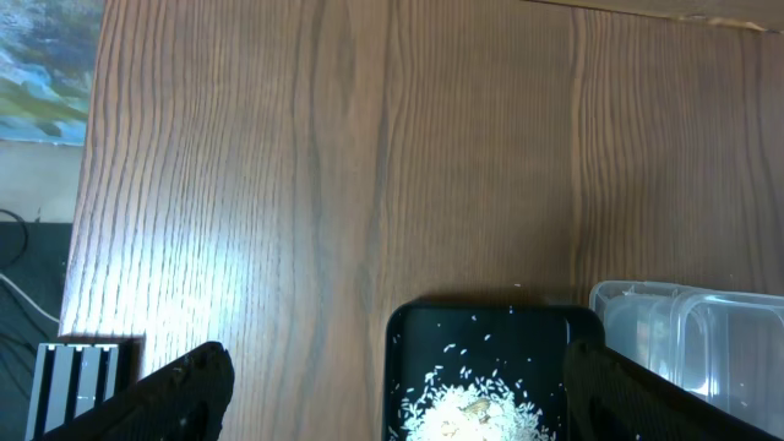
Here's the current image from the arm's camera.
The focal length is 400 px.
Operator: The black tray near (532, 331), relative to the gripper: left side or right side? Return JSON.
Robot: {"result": "right"}
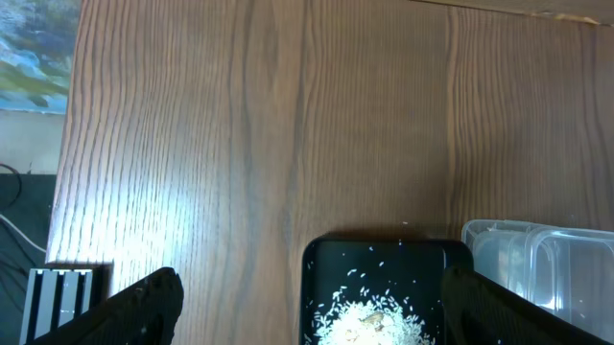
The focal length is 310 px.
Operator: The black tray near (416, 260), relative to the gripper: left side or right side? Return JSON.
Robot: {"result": "right"}
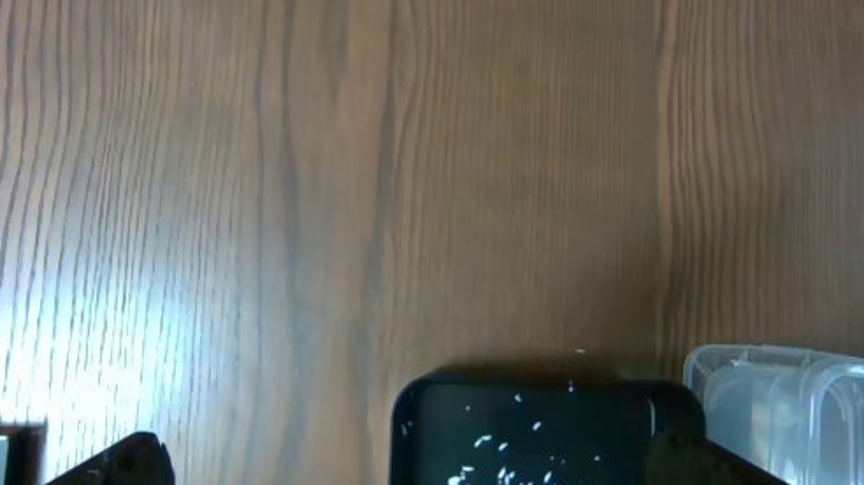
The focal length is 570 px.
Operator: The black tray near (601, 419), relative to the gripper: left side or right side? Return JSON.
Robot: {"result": "right"}
